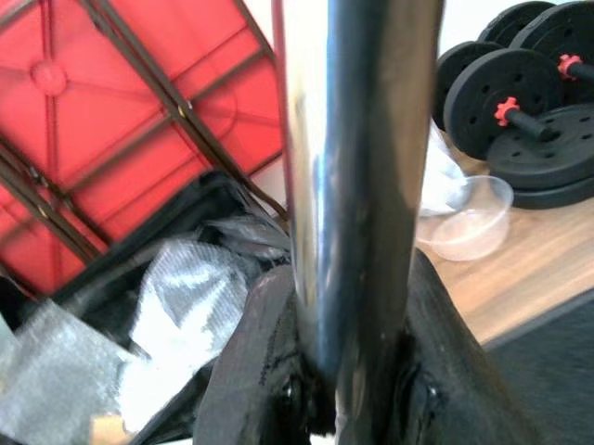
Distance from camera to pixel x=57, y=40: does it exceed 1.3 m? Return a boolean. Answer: false
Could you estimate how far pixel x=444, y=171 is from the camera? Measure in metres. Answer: 0.678 m
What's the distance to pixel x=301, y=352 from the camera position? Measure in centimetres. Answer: 6.4 cm
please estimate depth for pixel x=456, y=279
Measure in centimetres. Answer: 57.3 cm
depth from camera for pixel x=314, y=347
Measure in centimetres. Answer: 6.2 cm
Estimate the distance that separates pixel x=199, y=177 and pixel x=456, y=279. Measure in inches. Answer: 17.9 in
